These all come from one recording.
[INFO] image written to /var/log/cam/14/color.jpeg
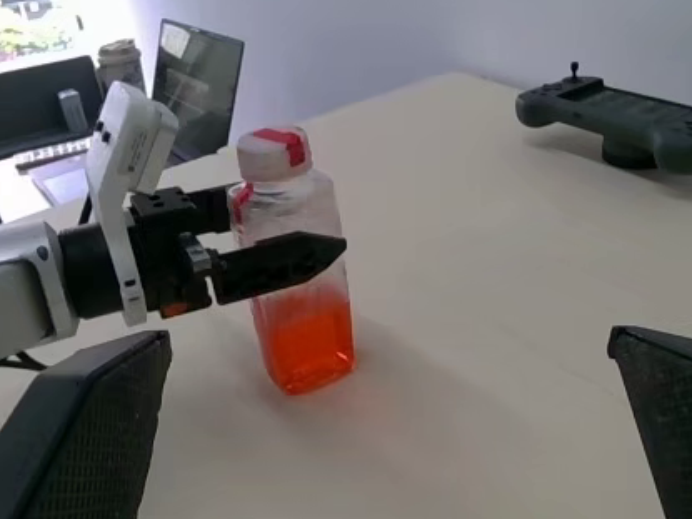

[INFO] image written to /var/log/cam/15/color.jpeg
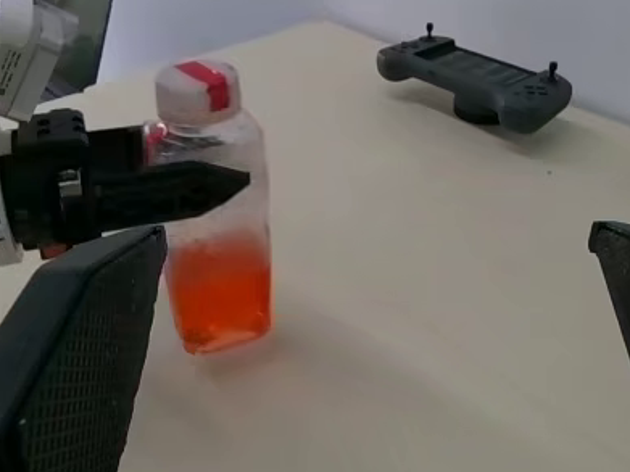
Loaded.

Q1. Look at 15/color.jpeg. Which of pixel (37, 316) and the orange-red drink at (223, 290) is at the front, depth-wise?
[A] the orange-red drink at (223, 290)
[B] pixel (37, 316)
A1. [B] pixel (37, 316)

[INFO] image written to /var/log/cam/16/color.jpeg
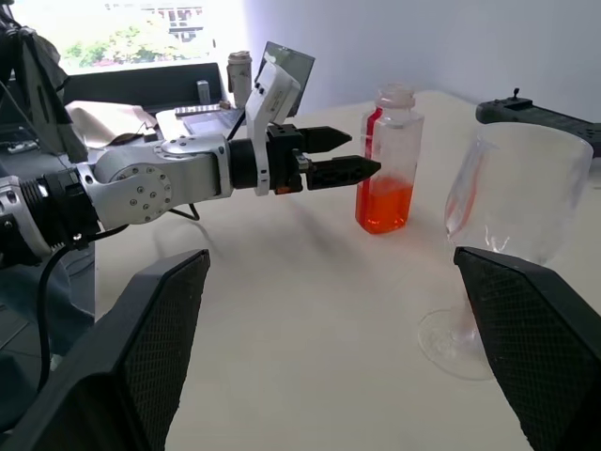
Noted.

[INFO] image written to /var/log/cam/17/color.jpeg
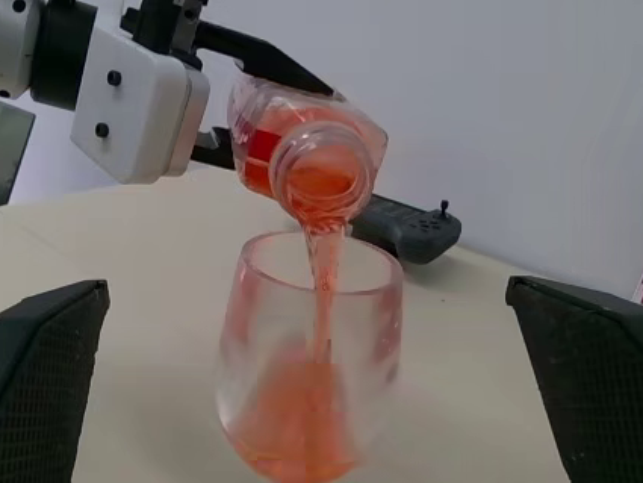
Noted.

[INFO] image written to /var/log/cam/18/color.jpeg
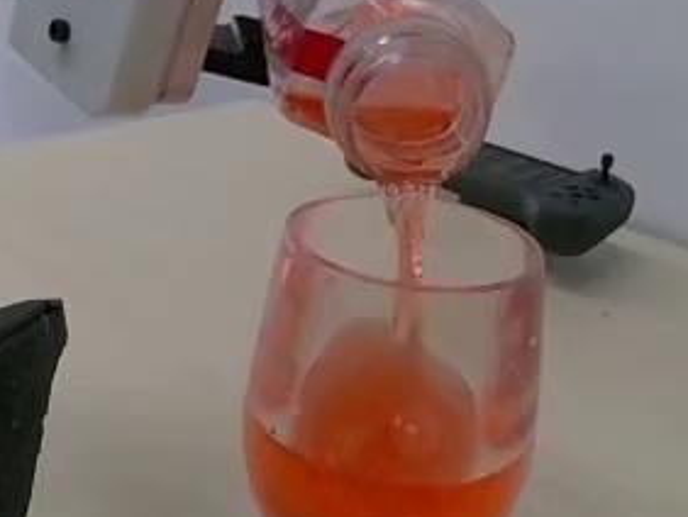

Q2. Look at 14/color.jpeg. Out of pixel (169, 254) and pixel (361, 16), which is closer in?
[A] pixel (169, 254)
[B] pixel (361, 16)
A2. [A] pixel (169, 254)

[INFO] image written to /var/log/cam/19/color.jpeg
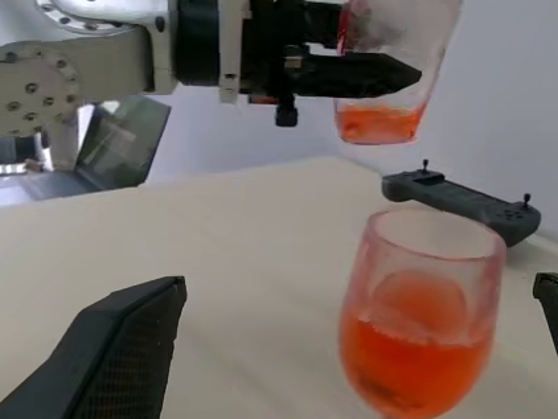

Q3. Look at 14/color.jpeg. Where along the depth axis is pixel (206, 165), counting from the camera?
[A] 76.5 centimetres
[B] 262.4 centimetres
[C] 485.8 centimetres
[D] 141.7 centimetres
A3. [A] 76.5 centimetres

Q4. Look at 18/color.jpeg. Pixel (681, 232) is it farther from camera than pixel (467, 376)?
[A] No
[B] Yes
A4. [B] Yes

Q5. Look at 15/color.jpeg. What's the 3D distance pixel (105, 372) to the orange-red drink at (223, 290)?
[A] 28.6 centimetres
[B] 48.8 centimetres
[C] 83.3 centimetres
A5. [A] 28.6 centimetres

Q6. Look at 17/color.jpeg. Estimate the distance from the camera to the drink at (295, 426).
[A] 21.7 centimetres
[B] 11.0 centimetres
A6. [A] 21.7 centimetres

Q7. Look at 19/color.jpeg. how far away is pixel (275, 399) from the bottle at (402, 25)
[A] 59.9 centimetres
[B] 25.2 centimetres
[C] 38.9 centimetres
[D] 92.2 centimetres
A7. [B] 25.2 centimetres

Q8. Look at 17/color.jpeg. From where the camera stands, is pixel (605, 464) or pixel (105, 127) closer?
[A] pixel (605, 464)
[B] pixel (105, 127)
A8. [A] pixel (605, 464)

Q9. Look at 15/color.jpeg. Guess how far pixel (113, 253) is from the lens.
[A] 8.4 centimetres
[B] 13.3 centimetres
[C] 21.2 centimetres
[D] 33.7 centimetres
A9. [A] 8.4 centimetres

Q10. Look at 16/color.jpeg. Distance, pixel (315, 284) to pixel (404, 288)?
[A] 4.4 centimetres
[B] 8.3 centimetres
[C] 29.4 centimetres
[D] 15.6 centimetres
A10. [B] 8.3 centimetres

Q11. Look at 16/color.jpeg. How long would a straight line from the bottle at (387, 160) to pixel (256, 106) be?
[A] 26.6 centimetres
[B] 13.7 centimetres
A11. [B] 13.7 centimetres

